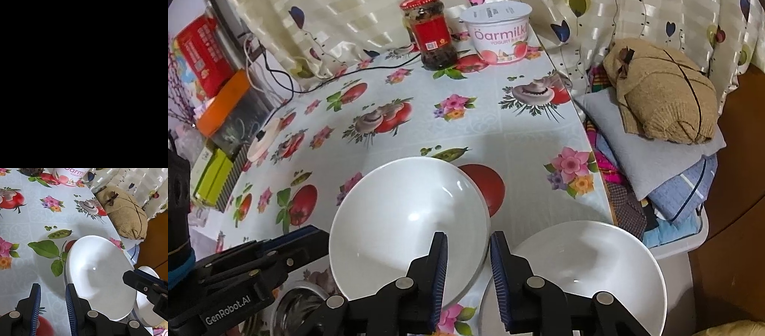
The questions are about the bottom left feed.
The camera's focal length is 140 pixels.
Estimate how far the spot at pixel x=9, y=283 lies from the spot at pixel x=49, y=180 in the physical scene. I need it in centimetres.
Approximately 30.9cm.

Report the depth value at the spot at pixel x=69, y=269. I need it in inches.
5.4in from the camera.

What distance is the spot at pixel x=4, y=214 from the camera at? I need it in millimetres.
It's roughly 209mm from the lens.

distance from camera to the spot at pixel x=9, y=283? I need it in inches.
Looks like 6.3in.

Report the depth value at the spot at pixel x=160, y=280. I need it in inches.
It's about 6.9in away.

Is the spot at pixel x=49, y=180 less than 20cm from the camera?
no

